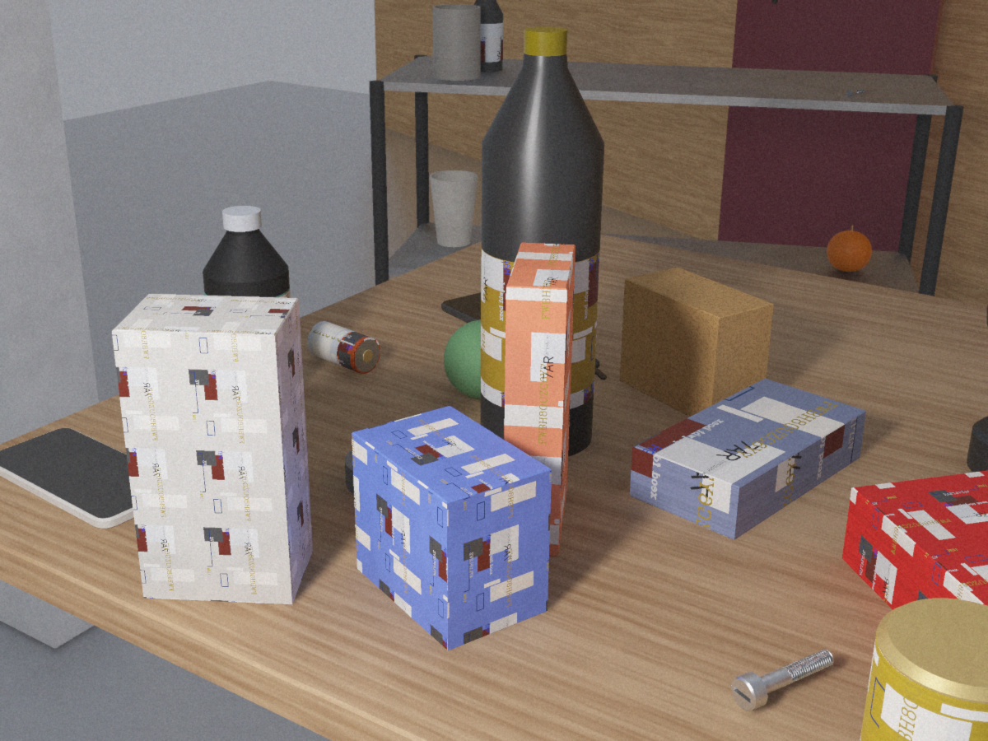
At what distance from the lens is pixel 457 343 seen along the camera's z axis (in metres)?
1.002

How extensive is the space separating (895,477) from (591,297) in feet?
0.858

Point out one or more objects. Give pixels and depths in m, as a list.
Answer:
- box [746,456]: 0.846 m

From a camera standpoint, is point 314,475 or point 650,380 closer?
point 314,475

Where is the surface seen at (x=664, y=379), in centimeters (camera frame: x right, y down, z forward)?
(14.1, 0.8, 101.9)

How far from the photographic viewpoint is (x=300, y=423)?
0.753 m

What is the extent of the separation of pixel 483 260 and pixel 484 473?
244mm

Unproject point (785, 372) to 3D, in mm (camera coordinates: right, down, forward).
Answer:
(259, 2, 1091)

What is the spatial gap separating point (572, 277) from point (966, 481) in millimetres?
285

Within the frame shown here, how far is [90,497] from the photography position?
2.792ft

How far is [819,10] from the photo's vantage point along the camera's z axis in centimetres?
312.7

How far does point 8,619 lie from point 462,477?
1546mm

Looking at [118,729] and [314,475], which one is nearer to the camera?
[314,475]

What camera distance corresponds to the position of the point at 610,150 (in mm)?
4364

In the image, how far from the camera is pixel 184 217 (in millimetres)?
4254

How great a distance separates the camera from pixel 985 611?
1.807 ft

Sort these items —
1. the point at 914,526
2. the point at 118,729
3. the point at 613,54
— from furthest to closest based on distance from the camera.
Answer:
the point at 613,54 → the point at 118,729 → the point at 914,526

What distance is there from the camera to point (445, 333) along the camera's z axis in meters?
1.172
